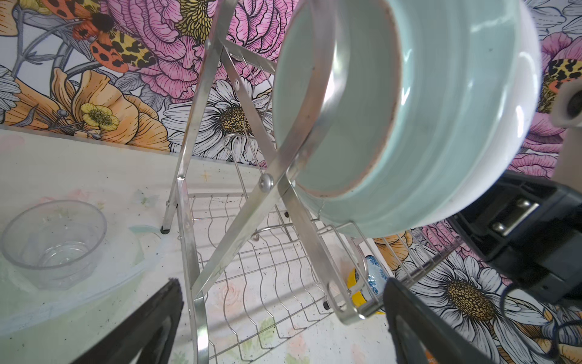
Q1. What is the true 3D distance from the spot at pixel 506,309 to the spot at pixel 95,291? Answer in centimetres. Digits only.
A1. 88.8

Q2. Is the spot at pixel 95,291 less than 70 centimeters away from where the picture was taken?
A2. Yes.

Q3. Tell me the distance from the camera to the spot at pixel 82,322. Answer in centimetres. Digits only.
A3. 26.0

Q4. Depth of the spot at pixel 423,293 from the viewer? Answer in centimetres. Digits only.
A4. 66.9

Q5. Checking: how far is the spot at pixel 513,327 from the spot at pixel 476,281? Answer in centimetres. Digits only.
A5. 10.5

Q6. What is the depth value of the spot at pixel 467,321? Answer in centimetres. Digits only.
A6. 58.1

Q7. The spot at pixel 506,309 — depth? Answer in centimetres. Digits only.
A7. 52.8

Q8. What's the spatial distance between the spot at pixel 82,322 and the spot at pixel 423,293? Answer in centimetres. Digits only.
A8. 84.5

